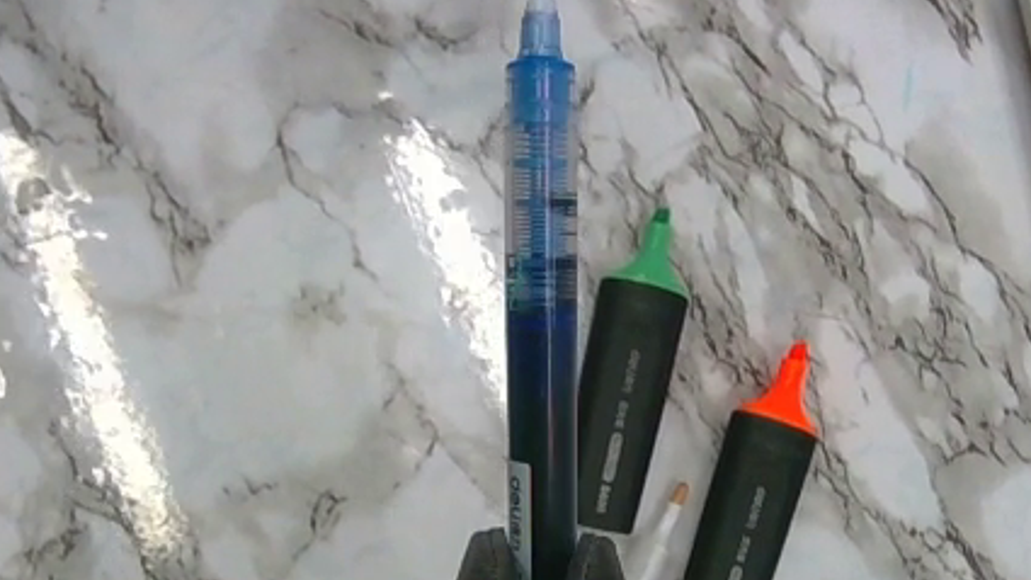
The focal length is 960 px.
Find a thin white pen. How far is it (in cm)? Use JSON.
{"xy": [653, 561], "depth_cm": 27.6}
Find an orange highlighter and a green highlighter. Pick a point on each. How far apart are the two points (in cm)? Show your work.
Orange highlighter: pixel (772, 438), depth: about 28.0 cm
Green highlighter: pixel (644, 299), depth: about 28.0 cm
Gap across the image: about 5.5 cm
Depth gap = 28.0 - 28.0 = 0.0 cm
Total distance = sqrt(gap across the image^2 + depth gap^2) = sqrt(5.5^2 + 0.0^2) = 5.5 cm
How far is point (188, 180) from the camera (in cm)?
28.1
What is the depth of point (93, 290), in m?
0.273
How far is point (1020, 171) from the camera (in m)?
0.324
